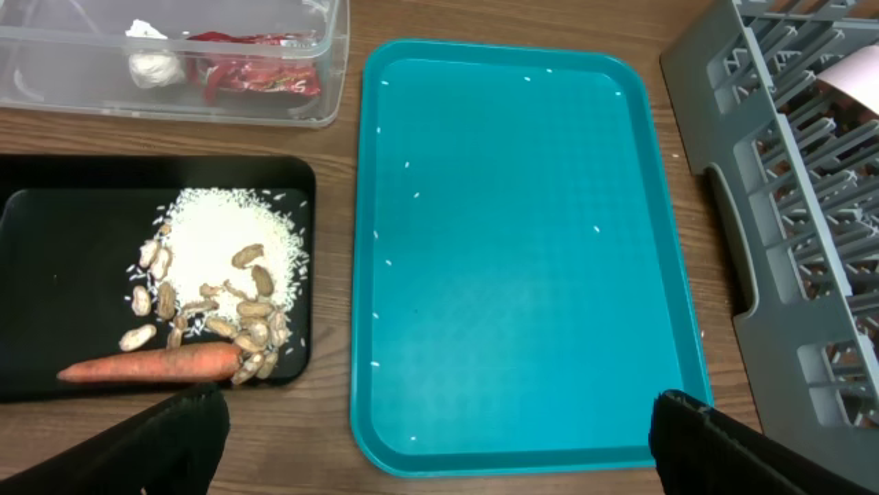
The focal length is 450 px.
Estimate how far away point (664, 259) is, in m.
0.425
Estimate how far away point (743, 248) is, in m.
0.409
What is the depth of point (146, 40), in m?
0.337
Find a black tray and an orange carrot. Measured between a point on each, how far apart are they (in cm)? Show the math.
Black tray: at (62, 261), depth: about 35.5 cm
Orange carrot: at (151, 365), depth: about 31.8 cm
Offset across the image: about 12.1 cm
Depth offset = 35.5 - 31.8 = 3.7 cm
Straight-line distance = sqrt(offset across the image^2 + depth offset^2) = sqrt(12.1^2 + 3.7^2) = 12.7 cm
